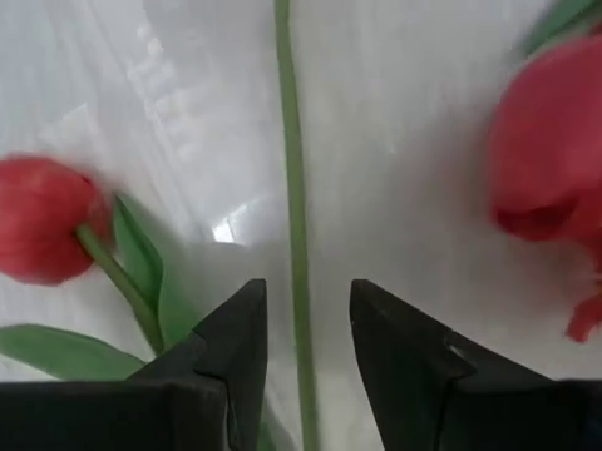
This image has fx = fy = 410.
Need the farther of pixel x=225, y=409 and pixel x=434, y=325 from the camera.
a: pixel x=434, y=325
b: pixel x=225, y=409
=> a
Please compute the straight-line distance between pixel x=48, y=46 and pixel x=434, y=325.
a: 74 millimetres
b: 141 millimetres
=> b
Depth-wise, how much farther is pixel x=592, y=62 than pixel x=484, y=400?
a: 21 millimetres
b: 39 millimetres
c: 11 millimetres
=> b
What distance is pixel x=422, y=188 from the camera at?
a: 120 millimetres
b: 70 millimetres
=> a
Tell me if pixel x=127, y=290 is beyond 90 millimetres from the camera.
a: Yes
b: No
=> a
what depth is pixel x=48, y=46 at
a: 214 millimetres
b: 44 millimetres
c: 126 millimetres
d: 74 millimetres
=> c
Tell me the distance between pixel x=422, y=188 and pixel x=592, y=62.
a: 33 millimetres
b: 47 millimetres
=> b
